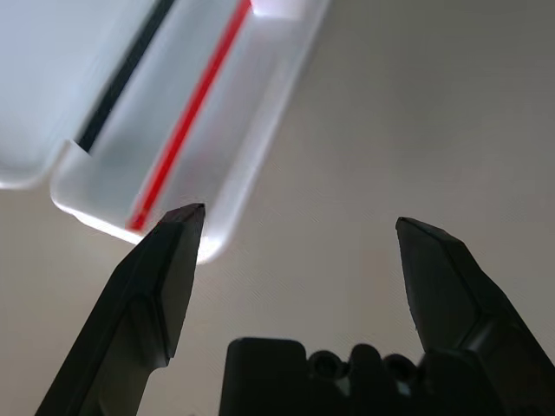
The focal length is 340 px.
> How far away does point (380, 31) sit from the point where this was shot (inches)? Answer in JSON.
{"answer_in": 6.8}
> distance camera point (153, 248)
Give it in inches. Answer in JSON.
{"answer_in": 3.2}
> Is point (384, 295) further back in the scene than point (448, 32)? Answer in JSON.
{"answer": false}
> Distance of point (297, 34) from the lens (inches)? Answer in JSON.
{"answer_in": 7.0}
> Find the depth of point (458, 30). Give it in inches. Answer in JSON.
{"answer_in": 6.4}
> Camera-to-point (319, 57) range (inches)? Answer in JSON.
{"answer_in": 6.7}
